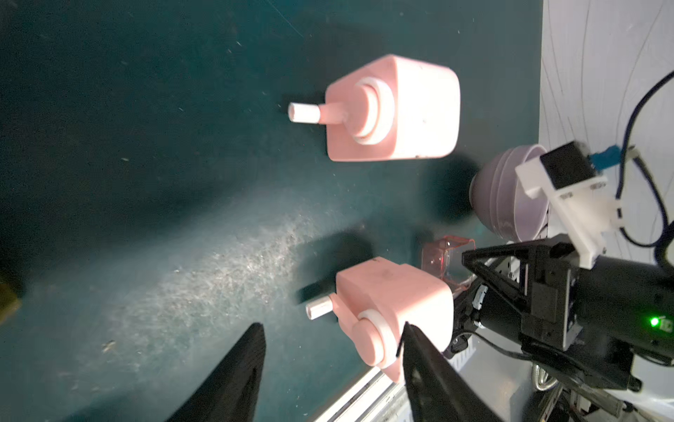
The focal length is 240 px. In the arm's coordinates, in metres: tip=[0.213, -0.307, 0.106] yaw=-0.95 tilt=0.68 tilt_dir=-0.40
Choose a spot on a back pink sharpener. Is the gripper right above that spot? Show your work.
Back pink sharpener: at (389, 110)
Spot straight below the gripper: (260, 265)
Gap right in the image ~ 0.048 m
Gap up in the image ~ 0.093 m
Image right, in the arm's axes = (cos(yaw), sin(yaw)) = (cos(-0.95), sin(-0.95)) = (0.582, -0.813)
Image up, in the arm's axes = (-sin(yaw), cos(yaw)) = (0.813, 0.582)
Move = gap right * image right + gap up * image up = 0.048 * (0.582, -0.813) + 0.093 * (0.813, 0.582) = (0.104, 0.015) m
New position = tip + move = (0.213, -0.307) + (0.104, 0.015) = (0.317, -0.292) m
Distance to move = sqrt(0.104**2 + 0.015**2) = 0.105 m
Lined up (within 0.02 m)? 0.105 >= 0.02, so no
